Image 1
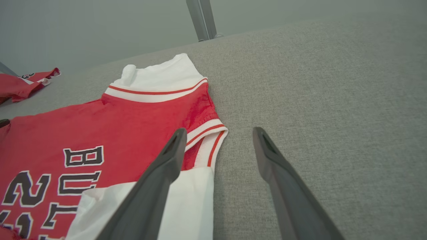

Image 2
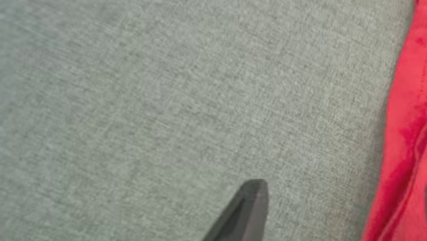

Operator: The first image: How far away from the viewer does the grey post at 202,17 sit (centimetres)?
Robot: 56.4 centimeters
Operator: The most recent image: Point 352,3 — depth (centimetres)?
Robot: 18.0 centimeters
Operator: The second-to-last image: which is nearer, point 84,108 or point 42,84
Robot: Point 84,108
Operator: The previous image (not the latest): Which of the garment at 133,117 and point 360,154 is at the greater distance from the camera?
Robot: The garment at 133,117
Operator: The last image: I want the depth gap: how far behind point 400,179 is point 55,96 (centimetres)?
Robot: 2.2 centimeters
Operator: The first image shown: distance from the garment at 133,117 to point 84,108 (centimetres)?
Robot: 11.0 centimeters
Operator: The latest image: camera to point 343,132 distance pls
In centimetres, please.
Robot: 14.5 centimeters
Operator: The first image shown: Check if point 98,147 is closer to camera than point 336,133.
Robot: No
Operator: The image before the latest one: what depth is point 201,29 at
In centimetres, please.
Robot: 59.4 centimeters
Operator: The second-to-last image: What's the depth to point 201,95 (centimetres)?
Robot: 19.3 centimeters
